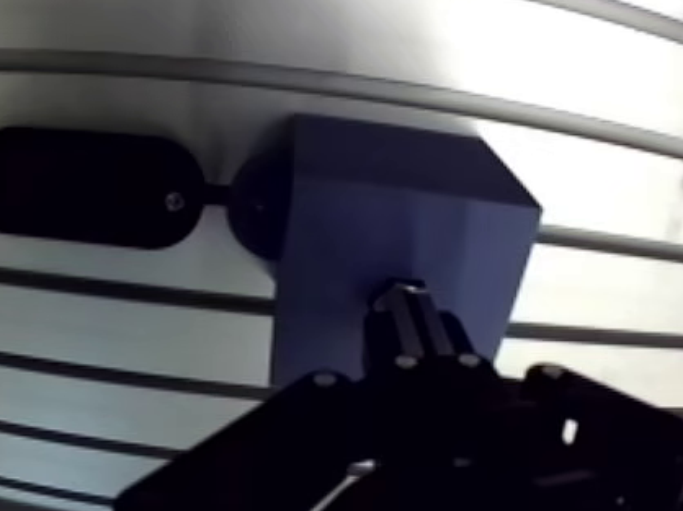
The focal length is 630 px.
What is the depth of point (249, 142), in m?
0.24
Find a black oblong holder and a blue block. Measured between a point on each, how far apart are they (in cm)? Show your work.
Black oblong holder: at (82, 186), depth ≈ 23.3 cm
Blue block: at (392, 239), depth ≈ 18.0 cm
Offset across the image ≈ 11.3 cm
Depth offset = 23.3 − 18.0 = 5.3 cm
Distance = √(offset across the image² + depth offset²) = √(11.3² + 5.3²) = 12.5 cm
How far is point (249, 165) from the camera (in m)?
0.24
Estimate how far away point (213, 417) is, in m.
0.30
